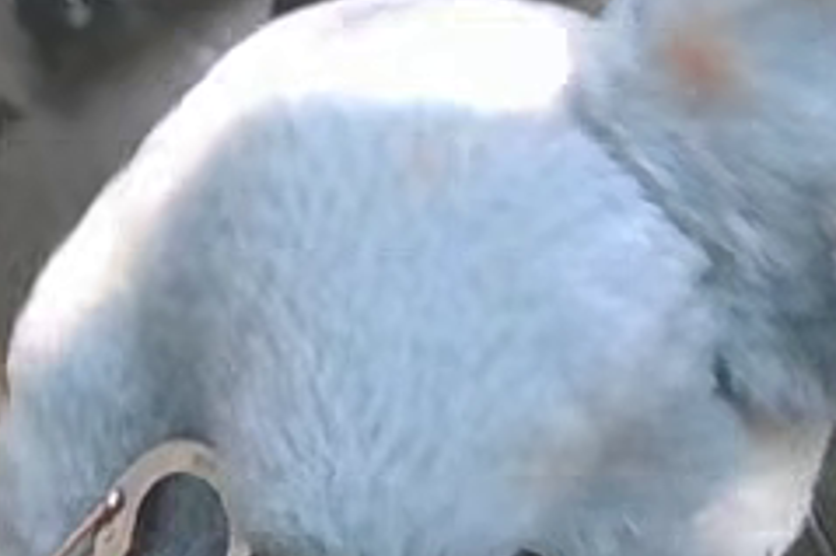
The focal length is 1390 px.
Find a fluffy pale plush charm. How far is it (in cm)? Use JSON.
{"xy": [498, 278], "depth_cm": 9.0}
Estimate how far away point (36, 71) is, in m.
0.959
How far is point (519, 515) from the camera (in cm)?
9.1
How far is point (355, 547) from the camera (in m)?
0.089
